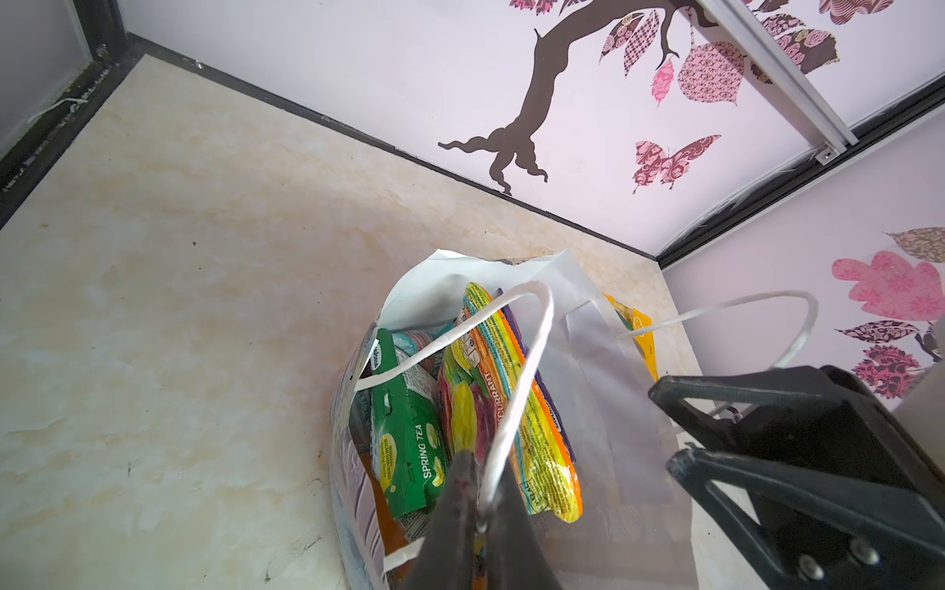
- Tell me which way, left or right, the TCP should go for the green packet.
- Hmm, left.
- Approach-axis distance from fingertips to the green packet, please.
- About 3.0 inches.
